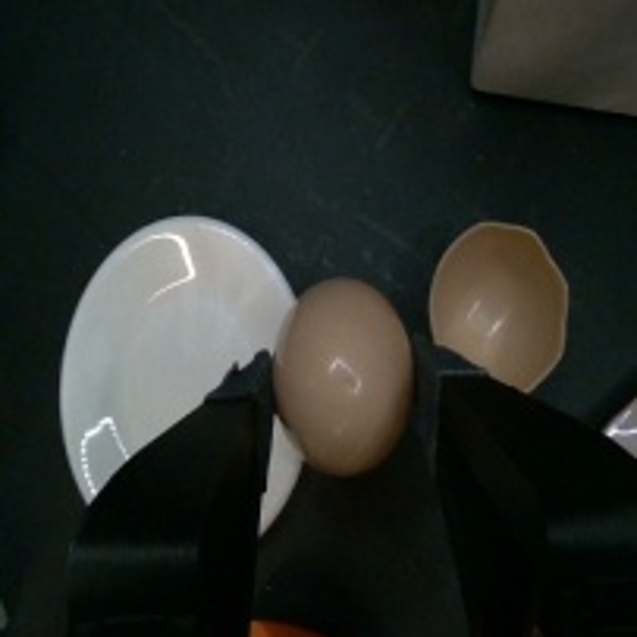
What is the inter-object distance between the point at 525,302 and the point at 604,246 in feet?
0.132

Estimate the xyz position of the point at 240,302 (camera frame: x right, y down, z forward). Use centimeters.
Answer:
(-3.1, -0.5, 19.3)

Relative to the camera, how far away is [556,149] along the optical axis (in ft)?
0.601

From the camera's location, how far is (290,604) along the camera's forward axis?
0.600 ft

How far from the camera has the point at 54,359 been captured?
0.683 feet

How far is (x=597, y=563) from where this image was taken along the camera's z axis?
0.071m

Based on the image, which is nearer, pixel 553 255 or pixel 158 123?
pixel 553 255

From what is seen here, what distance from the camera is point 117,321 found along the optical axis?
198mm

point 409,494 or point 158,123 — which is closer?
point 409,494

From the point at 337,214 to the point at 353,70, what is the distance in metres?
0.046

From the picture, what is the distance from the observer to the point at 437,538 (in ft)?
0.581

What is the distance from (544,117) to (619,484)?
0.139 m

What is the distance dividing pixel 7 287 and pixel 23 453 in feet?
0.182

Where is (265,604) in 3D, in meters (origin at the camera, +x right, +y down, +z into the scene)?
(-0.020, 0.080, 0.184)

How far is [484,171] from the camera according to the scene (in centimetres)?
18.7

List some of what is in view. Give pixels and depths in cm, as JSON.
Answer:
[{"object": "black table", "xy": [105, 70], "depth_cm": 21.8}, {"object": "white plate", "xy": [167, 353], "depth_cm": 19.7}]

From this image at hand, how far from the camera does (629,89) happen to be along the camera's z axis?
0.164 metres
